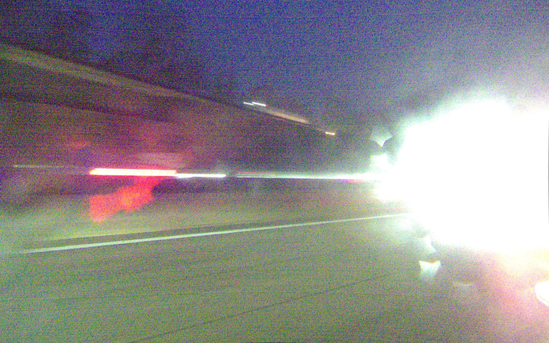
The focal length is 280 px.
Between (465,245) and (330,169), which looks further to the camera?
(330,169)

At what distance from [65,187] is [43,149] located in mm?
15281

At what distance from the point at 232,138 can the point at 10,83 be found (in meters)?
17.6

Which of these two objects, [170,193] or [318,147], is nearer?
[170,193]

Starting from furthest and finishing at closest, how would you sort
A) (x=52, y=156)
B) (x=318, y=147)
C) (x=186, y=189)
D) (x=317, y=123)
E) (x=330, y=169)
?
1. (x=317, y=123)
2. (x=318, y=147)
3. (x=330, y=169)
4. (x=52, y=156)
5. (x=186, y=189)

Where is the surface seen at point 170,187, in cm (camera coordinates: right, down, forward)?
(-316, 40, 837)

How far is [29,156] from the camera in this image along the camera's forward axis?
1830 centimetres

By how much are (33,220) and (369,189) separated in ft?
36.3

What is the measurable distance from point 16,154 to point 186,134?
1139cm

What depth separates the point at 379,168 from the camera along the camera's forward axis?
41.7 metres

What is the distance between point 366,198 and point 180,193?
7.86 meters

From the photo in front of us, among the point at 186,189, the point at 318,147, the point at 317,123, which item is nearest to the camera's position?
the point at 186,189

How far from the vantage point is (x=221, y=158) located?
27.5 meters

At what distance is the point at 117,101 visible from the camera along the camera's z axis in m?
21.0

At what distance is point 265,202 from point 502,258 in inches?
239

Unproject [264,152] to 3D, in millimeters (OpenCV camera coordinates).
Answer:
(-1388, -2305, 31873)

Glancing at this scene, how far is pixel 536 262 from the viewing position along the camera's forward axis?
4995 millimetres

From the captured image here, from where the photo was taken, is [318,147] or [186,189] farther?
[318,147]

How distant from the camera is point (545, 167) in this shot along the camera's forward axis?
1183 cm

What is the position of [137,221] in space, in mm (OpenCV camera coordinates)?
(-3450, 1135, 6978)

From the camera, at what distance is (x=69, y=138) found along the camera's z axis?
19302mm

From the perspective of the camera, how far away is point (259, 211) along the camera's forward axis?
8.93 m

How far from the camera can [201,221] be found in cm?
783
